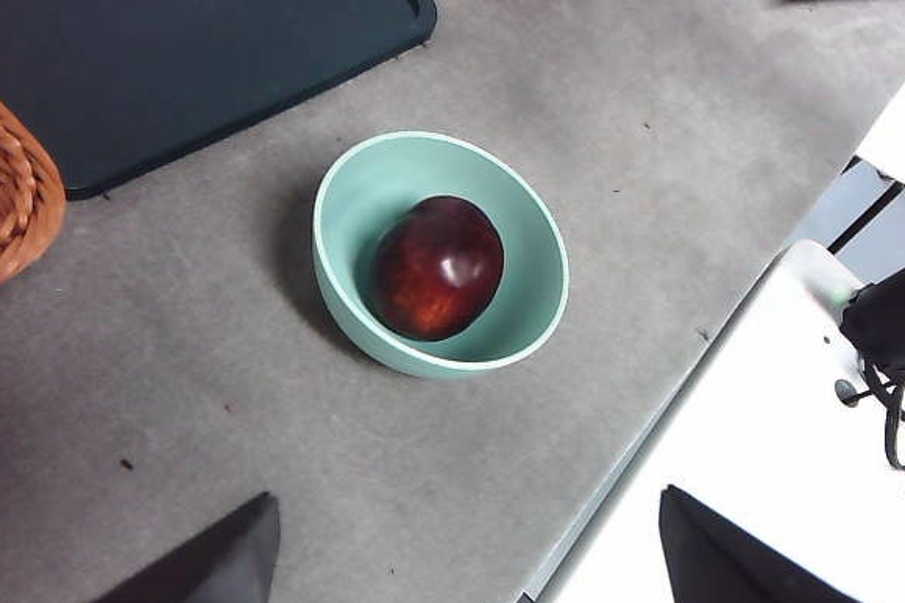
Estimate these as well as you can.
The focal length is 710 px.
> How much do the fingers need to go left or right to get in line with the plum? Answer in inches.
0.7 left
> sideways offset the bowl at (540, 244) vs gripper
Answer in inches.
1.3 right
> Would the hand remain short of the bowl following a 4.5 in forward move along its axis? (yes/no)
Yes.
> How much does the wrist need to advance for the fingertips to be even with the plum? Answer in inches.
7.6
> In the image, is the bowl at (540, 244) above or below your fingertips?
Above.
